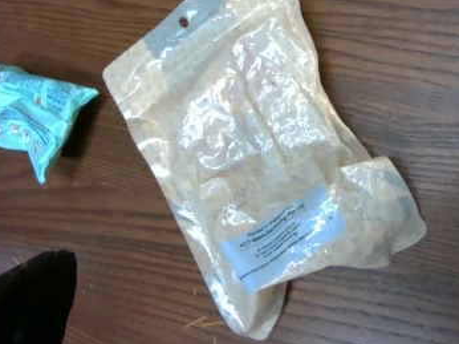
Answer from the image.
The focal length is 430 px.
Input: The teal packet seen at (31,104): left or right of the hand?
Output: left
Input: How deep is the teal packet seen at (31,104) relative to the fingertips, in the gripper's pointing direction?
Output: about 26 centimetres
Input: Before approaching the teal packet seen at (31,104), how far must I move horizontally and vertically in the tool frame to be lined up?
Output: 21 centimetres left and 7 centimetres down
